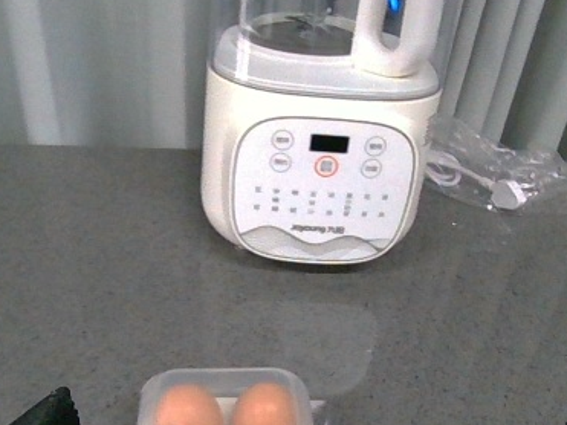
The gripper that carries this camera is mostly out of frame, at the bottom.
Operator: After a 1 metre push forward along its pointing axis, is the end effector still shy of the white Joyoung appliance at pixel (324, 86)?
Robot: No
Operator: In the image, to point at the egg at pixel (188, 422), up or down for the end effector? Reply in plain English.
Robot: Direction: down.
Operator: With respect to the gripper, is the white Joyoung appliance at pixel (324, 86) located on the left or on the right? Reply in plain English.
Robot: Right, I think.
Operator: Estimate how much forward motion is left before the fingertips come level with the egg at pixel (188, 422). Report lengths in m. Reply in plain English.
Robot: The egg at pixel (188, 422): 0.184 metres.
